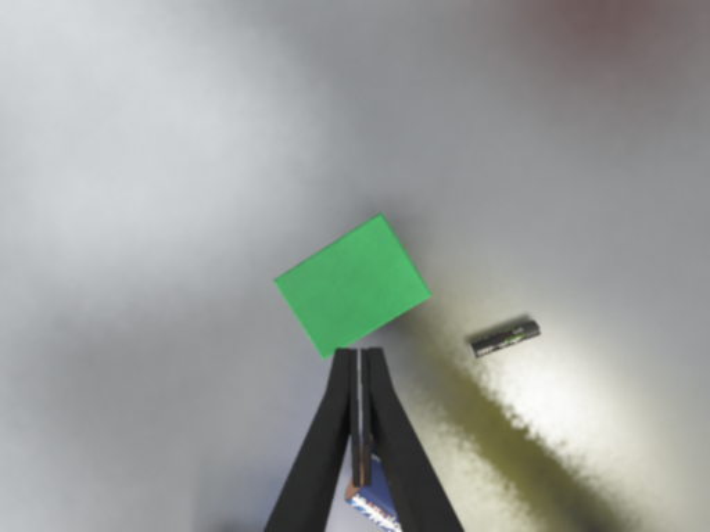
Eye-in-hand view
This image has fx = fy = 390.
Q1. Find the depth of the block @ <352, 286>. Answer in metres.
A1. 0.209 m.

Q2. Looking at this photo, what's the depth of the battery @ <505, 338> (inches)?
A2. 9.9 in.

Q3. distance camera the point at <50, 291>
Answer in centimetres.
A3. 28.1 cm.

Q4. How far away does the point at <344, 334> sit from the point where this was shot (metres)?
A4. 0.211 m.

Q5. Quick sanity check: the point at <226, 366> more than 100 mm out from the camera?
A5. Yes.

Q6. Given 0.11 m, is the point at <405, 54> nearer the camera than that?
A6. No.

